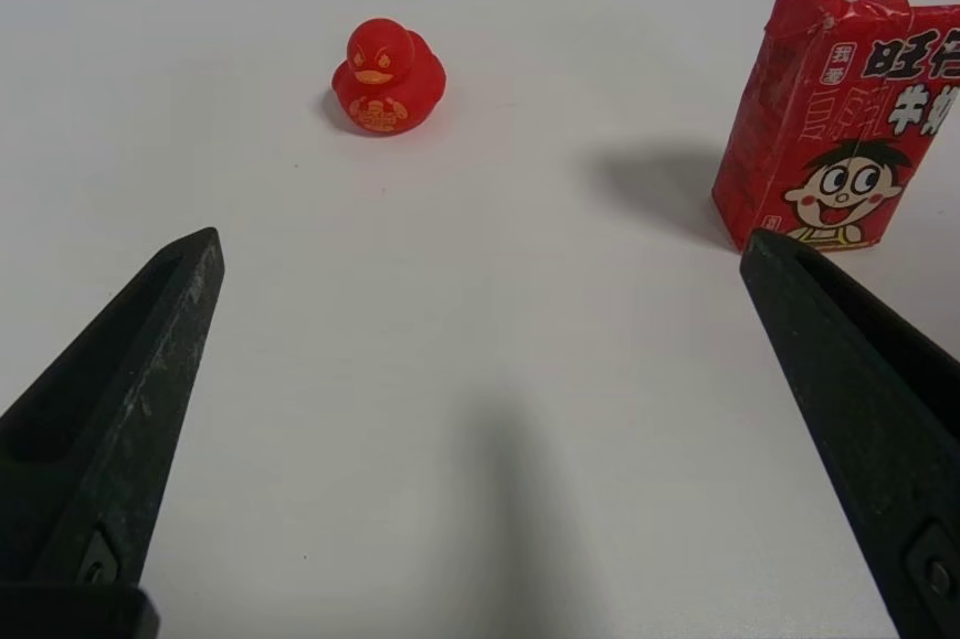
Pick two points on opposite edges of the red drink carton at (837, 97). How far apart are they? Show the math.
Actual size ≈ 6.6 cm
Edges: (758, 54), (929, 147)
Size in the image = sqrt((929 - 758)^2 + (147 - 54)^2) = 195 px
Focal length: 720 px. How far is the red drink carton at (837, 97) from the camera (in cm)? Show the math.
Distance = focal length * actual size / size in the image = 720 * 6.6 / 195 = 24.4 cm
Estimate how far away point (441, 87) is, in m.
0.346
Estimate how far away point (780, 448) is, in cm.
22.6
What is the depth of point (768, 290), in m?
0.136
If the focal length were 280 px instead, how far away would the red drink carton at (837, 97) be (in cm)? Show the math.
Distance = focal length * actual size / size in the image = 280 * 6.6 / 195 = 9.5 cm
